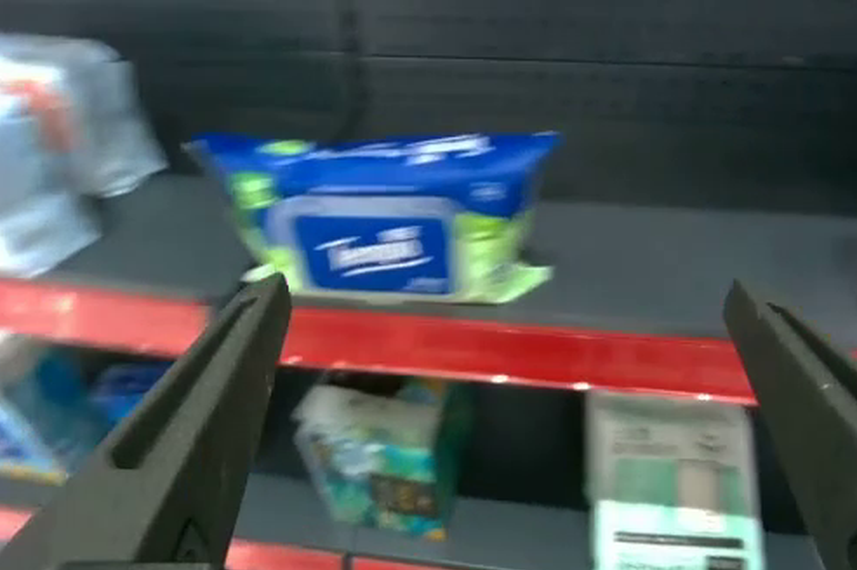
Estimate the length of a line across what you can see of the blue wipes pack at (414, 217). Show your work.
Real size ≈ 18.3 cm
Opposite edges: (237, 218), (529, 217)
Size in the image = √((529 − 237)² + (218 − 217)²) = 292 px
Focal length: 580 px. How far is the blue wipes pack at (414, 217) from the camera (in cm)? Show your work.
Distance from the camera = focal length × real size / size in the image = 580 × 18.3 / 292 = 36.3 cm
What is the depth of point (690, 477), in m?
0.643
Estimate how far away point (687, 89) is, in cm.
55.4
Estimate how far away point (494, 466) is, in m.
0.760
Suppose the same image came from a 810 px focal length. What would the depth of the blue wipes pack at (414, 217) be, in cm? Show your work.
Distance from the camera = focal length × real size / size in the image = 810 × 18.3 / 292 = 50.8 cm
